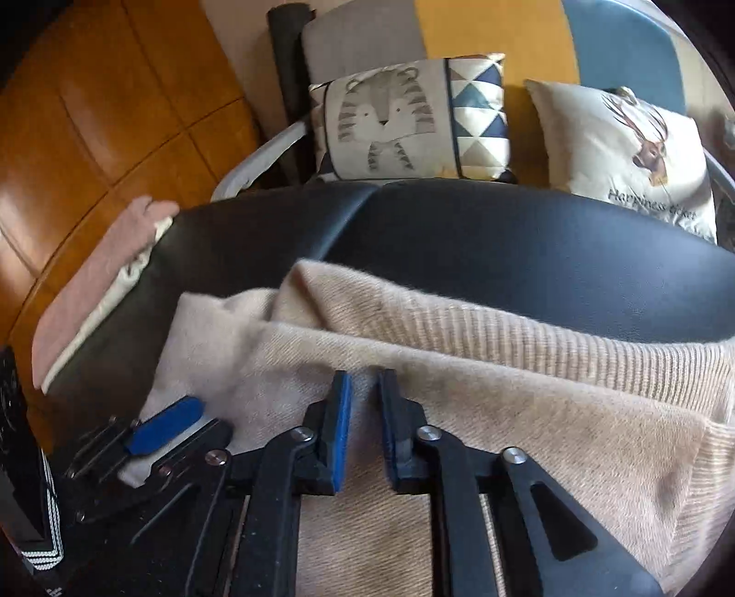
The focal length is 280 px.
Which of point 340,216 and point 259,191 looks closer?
point 340,216

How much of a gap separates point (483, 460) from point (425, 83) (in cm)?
67.5

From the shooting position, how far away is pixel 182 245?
0.364m

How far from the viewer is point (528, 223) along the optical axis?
190 mm

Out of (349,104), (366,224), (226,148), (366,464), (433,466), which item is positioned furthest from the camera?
(226,148)

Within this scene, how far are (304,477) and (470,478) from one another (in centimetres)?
4.3

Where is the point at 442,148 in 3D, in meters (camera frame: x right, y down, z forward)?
(0.172, -0.341, 0.528)

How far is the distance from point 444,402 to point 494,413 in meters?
0.020

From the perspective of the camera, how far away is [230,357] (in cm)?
15.7

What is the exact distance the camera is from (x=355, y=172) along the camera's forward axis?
2.185ft

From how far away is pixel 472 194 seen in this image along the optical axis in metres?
0.229

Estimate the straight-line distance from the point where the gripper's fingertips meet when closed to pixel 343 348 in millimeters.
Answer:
19

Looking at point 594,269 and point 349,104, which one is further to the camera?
point 349,104

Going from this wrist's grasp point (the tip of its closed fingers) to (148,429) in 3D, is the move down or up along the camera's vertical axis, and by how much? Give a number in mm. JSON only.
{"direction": "down", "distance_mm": 36}

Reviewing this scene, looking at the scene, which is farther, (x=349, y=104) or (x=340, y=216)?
(x=349, y=104)

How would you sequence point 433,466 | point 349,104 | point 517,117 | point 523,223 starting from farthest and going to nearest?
point 349,104, point 517,117, point 523,223, point 433,466

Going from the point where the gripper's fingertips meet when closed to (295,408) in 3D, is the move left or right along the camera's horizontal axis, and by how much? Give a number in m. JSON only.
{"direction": "left", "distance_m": 0.033}

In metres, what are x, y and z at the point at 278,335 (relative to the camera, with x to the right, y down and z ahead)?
(-0.045, 0.016, 0.147)

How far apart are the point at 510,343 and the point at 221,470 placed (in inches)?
4.65

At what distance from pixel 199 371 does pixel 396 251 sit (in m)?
0.165

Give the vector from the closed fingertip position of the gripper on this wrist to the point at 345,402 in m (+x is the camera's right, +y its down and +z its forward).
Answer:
(-0.007, -0.001, -0.029)

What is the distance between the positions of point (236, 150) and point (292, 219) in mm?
1098

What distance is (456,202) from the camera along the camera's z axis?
0.746 feet

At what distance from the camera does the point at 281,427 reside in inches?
4.80

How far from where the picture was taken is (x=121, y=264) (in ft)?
1.057

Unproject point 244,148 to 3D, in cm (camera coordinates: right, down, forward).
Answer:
(-54.9, -73.4, 108.4)

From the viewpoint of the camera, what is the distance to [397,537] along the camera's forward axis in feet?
0.245
